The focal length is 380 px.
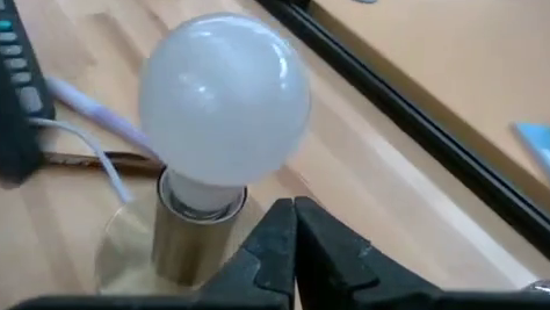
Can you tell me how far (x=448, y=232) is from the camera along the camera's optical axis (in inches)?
11.70

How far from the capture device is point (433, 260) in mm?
274

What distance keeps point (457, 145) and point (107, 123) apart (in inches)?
12.02

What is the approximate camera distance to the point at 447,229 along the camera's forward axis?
0.300 m

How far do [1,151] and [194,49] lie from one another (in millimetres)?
56

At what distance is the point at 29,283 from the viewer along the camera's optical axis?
0.191 m

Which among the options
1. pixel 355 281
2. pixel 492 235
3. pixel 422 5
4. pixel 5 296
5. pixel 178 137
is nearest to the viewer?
pixel 355 281

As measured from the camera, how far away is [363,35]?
0.484 m

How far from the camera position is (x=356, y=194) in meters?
0.298

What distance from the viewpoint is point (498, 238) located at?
309mm

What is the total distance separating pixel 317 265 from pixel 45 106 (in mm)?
249

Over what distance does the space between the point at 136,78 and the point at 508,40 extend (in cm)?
59.0

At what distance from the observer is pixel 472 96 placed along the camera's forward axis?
1.482ft

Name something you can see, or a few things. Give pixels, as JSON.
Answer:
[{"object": "brass socket", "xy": [186, 237]}]

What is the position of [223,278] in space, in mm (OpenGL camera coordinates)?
(-9, -21, -63)

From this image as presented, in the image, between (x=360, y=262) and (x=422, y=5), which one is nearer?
(x=360, y=262)

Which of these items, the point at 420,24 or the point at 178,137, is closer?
the point at 178,137

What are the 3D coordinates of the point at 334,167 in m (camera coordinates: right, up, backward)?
(0.049, -0.010, -0.312)
